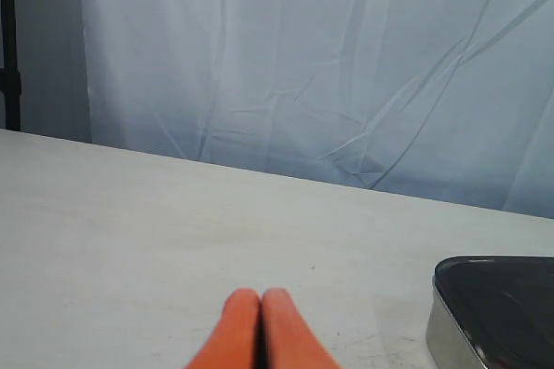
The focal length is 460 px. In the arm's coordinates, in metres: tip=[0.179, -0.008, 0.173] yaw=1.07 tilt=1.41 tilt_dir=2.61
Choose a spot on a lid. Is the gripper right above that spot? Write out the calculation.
Lid: pixel (499, 297)
Where the gripper would land: below the picture
Gap right in the picture ~ 0.221 m
Gap up in the picture ~ 0.194 m
Picture right, in the arm's axes = (cos(yaw), sin(yaw)) = (cos(1.07), sin(1.07)) = (0.480, 0.877)
Picture up, in the arm's axes = (-sin(yaw), cos(yaw)) = (-0.877, 0.480)
Move = gap right * picture right + gap up * picture up = 0.221 * (0.480, 0.877) + 0.194 * (-0.877, 0.480) = (-0.064, 0.287) m
Goal = tip + move = (0.179, -0.008) + (-0.064, 0.287) = (0.115, 0.279) m
Distance to move = sqrt((-0.064)**2 + 0.287**2) = 0.294 m
Lined up (within 0.02 m)? 0.294 >= 0.02, so no
